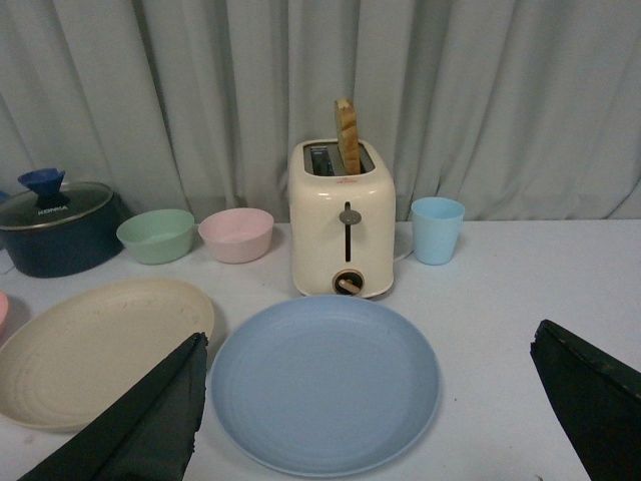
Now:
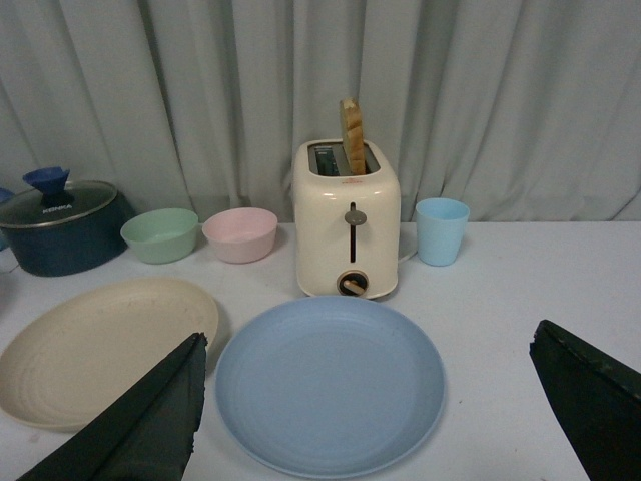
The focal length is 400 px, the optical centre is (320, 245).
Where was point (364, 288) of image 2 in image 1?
[359, 287]
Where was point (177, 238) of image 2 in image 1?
[173, 239]
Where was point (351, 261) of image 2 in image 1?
[346, 260]
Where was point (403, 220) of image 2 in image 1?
[398, 220]
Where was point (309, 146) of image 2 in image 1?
[305, 146]
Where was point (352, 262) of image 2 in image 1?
[347, 261]
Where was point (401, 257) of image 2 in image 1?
[396, 256]
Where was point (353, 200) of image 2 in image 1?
[347, 200]
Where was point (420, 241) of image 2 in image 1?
[415, 240]
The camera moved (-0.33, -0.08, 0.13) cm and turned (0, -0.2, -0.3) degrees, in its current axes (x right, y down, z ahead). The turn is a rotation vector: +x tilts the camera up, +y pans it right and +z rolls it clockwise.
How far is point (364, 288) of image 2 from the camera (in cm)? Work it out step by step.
Match in image 1: (359, 287)
Lens distortion: small
Corrected for the turn = (359, 287) rotated by (0, 0.2, 0.3) degrees = (360, 287)
Shift in x = 360 - 364 = -4 px, too small to triangulate
Depth by eye ≈ 49.3 cm
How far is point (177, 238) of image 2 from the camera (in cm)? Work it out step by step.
Match in image 1: (173, 239)
Lens distortion: small
Corrected for the turn = (173, 239) rotated by (0, 0.2, 0.3) degrees = (175, 238)
Shift in x = 175 - 177 = -2 px, too small to triangulate
Depth by eye ≈ 60.7 cm
